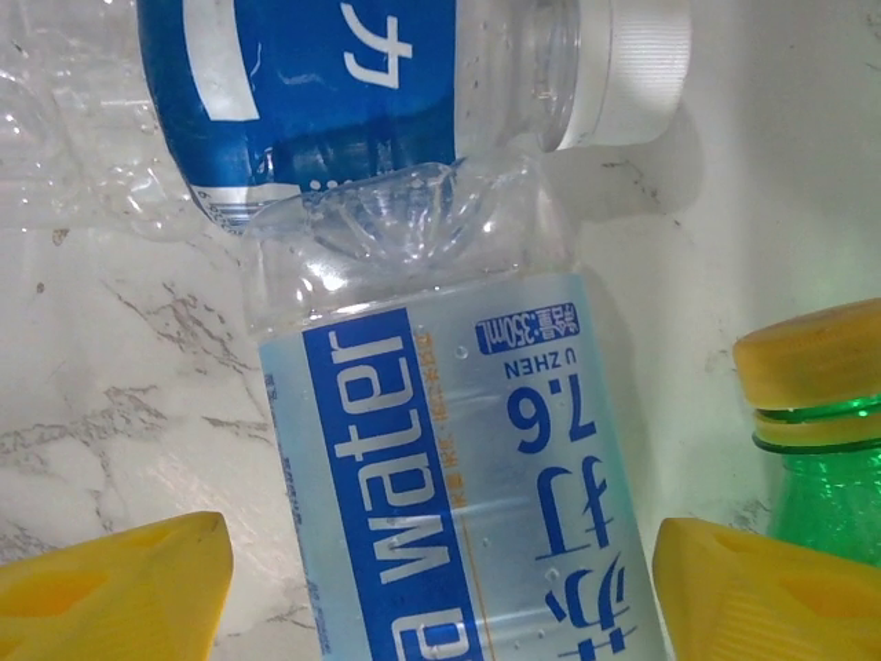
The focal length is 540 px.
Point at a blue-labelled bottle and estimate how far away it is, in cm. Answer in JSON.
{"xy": [285, 97], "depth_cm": 7.8}
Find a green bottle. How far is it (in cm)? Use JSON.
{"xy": [808, 371], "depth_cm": 9.4}
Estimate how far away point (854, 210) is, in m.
0.130
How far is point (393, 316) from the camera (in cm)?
7.9
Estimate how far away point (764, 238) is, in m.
0.131
